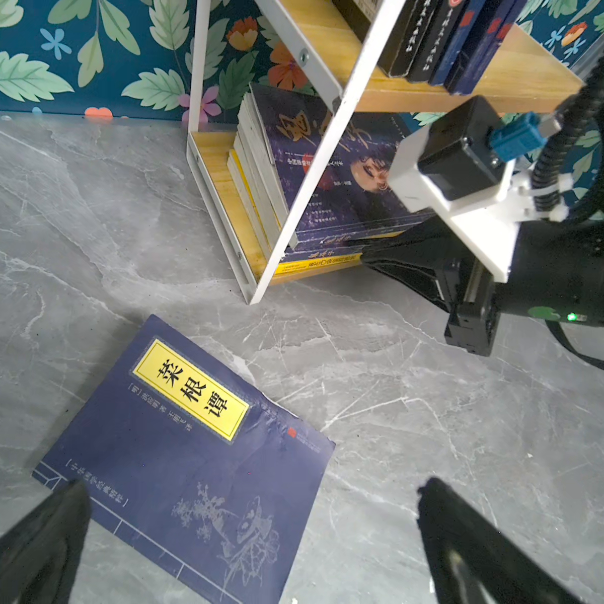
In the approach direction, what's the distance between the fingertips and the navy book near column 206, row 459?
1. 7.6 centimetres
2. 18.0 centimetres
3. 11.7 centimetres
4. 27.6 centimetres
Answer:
3
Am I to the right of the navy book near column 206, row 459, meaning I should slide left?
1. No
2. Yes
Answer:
2
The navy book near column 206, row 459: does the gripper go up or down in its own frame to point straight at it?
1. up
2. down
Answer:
2
